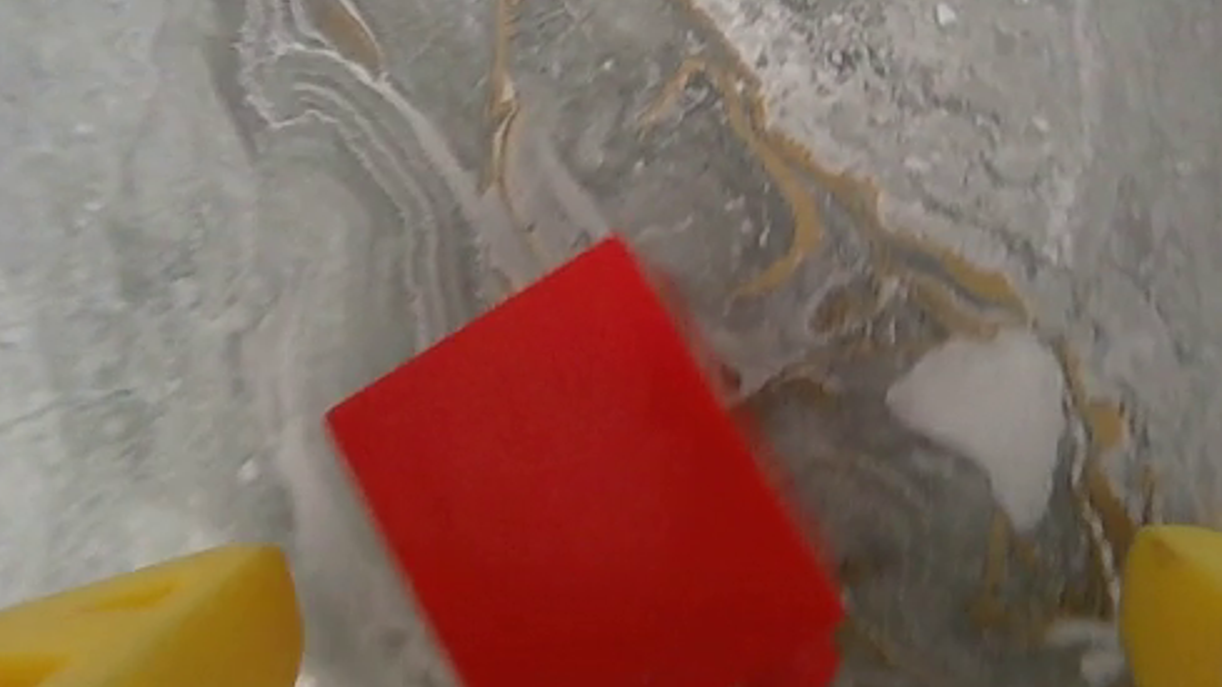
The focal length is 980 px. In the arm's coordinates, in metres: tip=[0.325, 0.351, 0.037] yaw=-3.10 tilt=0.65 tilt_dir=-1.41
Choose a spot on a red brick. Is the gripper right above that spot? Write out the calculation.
Red brick: pixel (583, 540)
Spot straight below the gripper: (709, 582)
Offset right in the picture ≈ -0.010 m
Offset up in the picture ≈ 0.005 m
Picture right, in the arm's axes = (cos(yaw), sin(yaw)) = (cos(-3.10), sin(-3.10)) = (-0.999, -0.042)
Picture up, in the arm's axes = (-sin(yaw), cos(yaw)) = (0.042, -0.999)
Move = offset right × picture right + offset up × picture up = -0.010 × (-0.999, -0.042) + 0.005 × (0.042, -0.999) = (0.010, -0.005) m
New position = tip + move = (0.325, 0.351) + (0.010, -0.005) = (0.335, 0.346) m
Length of the move = √(0.010² + (-0.005)²) = 0.011 m
Lined up (within 0.02 m)? 0.011 < 0.02, so yes
